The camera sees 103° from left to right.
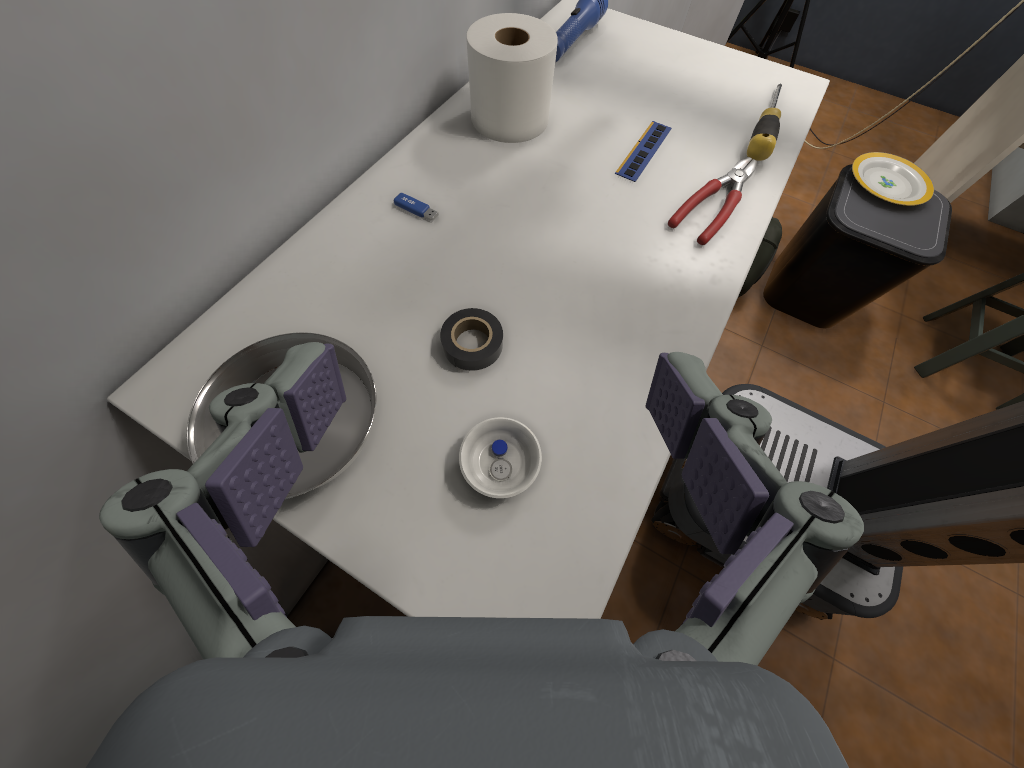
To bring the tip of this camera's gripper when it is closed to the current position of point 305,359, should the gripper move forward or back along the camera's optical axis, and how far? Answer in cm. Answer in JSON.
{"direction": "back", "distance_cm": 1.9}

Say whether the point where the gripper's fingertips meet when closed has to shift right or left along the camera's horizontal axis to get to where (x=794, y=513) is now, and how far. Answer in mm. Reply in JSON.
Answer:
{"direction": "right", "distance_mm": 61}

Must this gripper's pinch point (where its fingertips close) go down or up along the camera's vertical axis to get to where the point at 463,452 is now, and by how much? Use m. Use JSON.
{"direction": "down", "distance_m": 0.061}

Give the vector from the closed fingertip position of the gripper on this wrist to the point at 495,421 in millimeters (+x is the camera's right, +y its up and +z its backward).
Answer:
(-10, -36, -217)

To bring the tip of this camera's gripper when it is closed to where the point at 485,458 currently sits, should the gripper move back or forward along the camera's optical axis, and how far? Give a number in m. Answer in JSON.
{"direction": "forward", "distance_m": 0.220}

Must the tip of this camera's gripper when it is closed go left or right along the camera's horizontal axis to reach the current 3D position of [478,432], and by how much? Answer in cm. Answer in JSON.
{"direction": "left", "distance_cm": 2.5}

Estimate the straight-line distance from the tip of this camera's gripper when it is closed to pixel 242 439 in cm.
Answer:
7.5

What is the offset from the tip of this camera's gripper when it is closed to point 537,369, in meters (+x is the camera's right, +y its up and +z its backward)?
(0.031, 0.011, -0.268)

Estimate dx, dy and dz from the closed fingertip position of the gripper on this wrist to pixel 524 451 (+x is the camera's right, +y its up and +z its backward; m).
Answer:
(0.016, -0.063, -0.221)

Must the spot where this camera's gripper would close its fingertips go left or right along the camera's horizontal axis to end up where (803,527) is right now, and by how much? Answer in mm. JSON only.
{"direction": "right", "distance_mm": 61}

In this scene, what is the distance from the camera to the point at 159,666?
648 mm

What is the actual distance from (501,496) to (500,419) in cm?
6.6

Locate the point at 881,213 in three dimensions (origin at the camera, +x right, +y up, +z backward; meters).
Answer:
(1.037, 0.479, -1.139)

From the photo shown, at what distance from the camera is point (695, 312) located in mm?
445

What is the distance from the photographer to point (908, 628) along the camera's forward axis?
40.50 inches

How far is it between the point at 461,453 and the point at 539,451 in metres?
0.066

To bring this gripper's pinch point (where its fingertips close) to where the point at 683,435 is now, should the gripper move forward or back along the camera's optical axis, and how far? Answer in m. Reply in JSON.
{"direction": "back", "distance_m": 0.022}

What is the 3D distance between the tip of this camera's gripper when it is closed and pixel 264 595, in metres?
0.090

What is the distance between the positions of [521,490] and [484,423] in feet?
0.216

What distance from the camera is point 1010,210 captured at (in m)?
1.624
